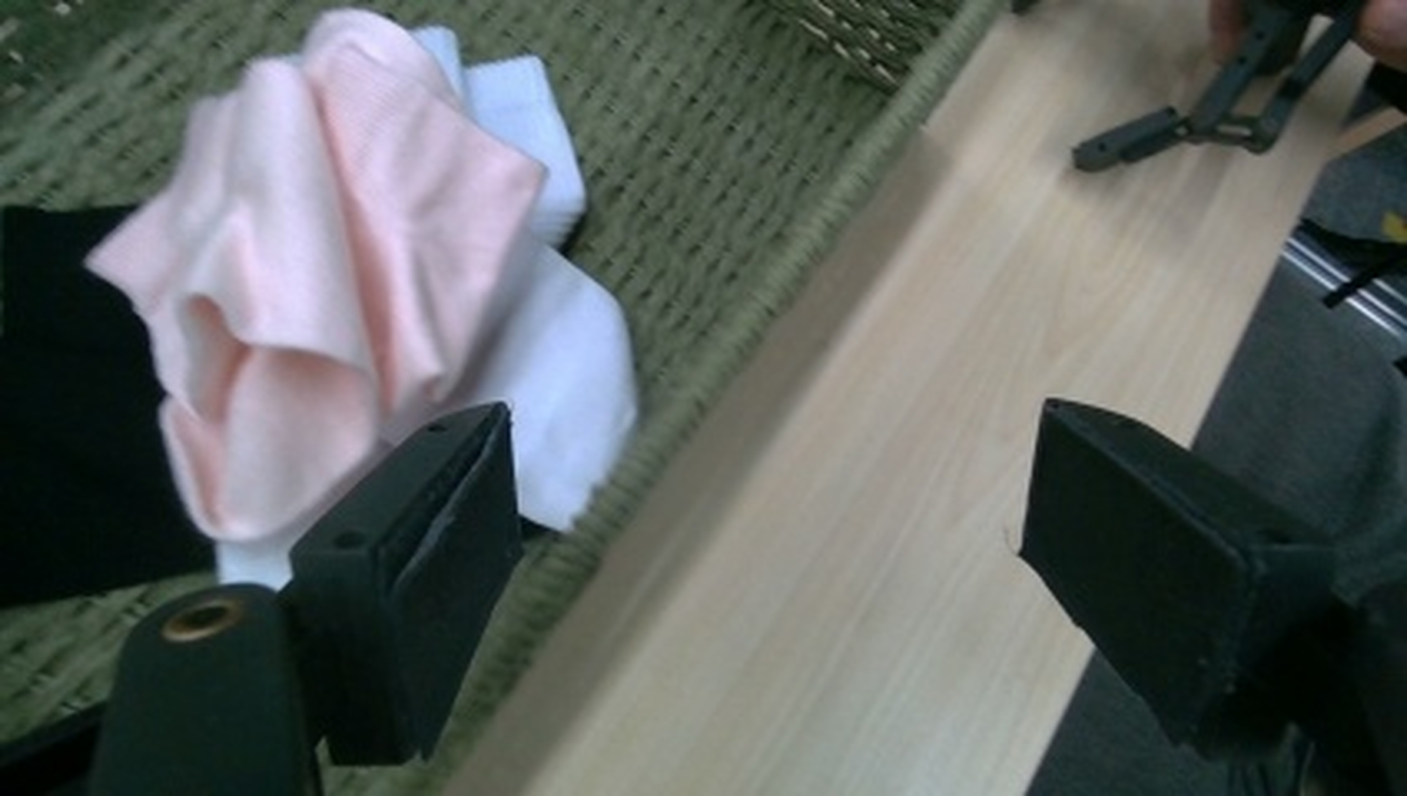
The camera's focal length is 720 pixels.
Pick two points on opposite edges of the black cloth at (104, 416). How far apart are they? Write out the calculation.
True span ~ 11.9 cm
Opposite edges: (104, 210), (104, 588)
Span in the image = 588 - 210 = 378 px
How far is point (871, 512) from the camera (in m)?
0.264
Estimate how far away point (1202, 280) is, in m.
0.321
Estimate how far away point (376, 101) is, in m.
0.204
